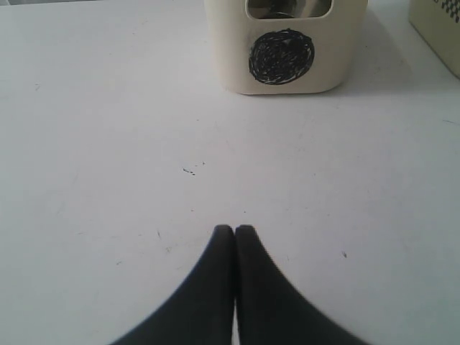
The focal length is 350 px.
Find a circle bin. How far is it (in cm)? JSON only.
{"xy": [275, 50], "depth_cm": 35.2}
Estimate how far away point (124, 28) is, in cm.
55.2
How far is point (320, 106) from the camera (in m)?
0.387
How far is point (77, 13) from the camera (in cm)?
60.5
